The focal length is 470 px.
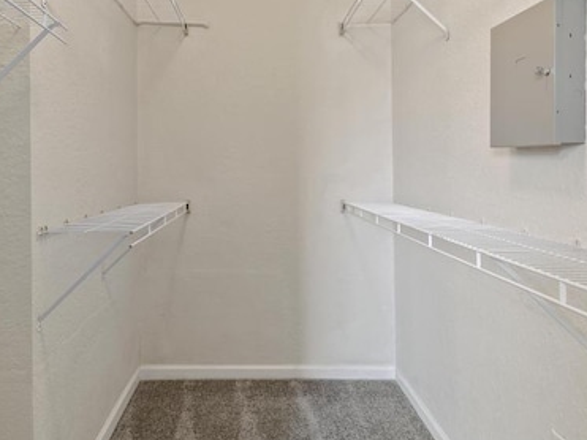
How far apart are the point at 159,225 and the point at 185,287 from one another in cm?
86

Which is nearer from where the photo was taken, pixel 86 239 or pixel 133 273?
pixel 86 239

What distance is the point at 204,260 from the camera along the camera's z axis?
8.32ft

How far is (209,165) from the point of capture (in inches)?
97.8

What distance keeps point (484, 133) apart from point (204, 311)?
168cm

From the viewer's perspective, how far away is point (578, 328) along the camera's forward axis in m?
1.12

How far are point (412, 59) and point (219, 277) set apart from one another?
1.47 metres

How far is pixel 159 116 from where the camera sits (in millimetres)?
2437

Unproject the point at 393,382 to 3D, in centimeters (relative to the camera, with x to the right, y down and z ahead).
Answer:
(51, 83, 260)

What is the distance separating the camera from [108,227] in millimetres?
1426

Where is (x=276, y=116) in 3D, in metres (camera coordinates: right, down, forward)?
(-0.10, -0.56, 2.47)

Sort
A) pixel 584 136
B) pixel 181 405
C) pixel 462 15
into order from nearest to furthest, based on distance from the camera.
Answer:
1. pixel 584 136
2. pixel 462 15
3. pixel 181 405

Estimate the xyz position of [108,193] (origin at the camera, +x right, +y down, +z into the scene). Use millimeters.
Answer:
(-790, -114, 1955)

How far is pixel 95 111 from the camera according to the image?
1.77m

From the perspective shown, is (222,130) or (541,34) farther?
(222,130)

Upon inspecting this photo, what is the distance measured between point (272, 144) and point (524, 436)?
1.65m

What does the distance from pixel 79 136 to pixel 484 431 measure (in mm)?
1678

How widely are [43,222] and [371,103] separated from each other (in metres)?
1.75

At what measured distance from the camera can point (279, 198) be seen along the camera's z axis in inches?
99.3

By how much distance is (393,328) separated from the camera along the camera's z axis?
2.63m

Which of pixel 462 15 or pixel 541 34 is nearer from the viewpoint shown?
pixel 541 34

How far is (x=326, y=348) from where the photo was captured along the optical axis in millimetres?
2615

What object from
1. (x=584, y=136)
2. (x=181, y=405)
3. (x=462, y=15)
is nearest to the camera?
(x=584, y=136)
